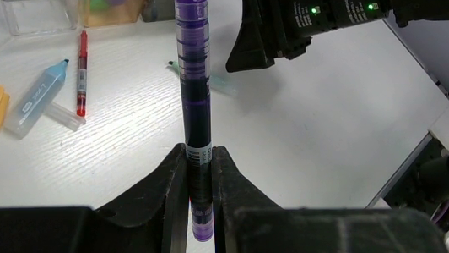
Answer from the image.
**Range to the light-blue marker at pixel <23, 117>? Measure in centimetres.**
approx. 34 cm

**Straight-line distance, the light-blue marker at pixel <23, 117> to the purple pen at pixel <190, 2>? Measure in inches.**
approx. 13 in

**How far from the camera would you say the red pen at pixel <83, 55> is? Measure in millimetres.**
approx. 395 mm

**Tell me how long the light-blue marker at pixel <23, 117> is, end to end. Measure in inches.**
approx. 4 in

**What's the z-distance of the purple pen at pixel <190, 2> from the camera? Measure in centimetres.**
approx. 9 cm

